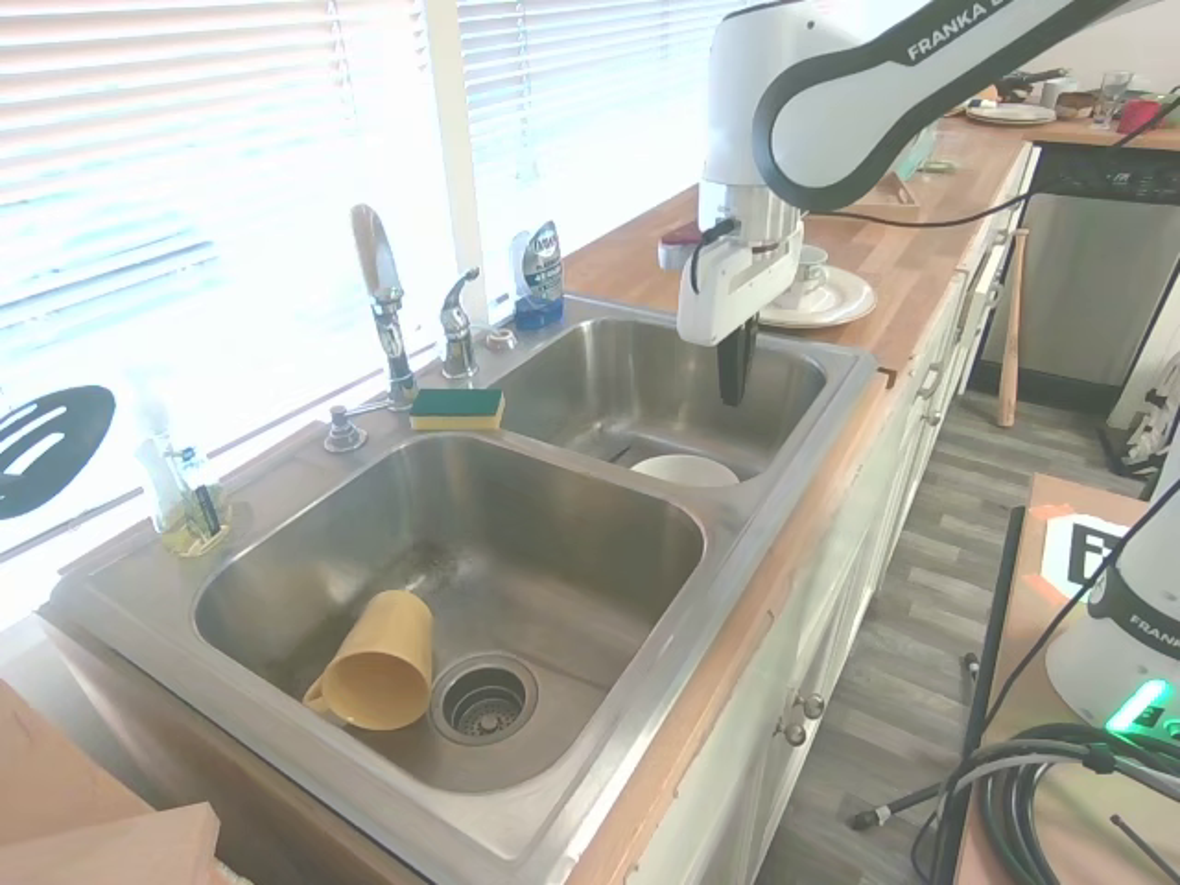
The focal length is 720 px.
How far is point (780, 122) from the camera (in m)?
0.489
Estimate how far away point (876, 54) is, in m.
0.454
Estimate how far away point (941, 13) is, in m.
0.432
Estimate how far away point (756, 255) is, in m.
0.646
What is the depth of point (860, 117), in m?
0.466
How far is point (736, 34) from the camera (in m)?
0.563
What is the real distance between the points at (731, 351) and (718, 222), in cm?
13.1
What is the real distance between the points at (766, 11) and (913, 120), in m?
0.169
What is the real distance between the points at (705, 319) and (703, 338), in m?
0.017
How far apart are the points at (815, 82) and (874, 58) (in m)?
0.037
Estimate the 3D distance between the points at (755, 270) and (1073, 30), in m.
0.292
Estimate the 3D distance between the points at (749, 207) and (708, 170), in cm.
4.9
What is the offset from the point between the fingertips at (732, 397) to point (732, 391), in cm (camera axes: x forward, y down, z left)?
-1.4, -0.5, 0.3
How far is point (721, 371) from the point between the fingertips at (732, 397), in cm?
3.6
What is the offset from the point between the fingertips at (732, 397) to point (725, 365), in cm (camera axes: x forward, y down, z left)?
-2.9, -3.0, 1.3
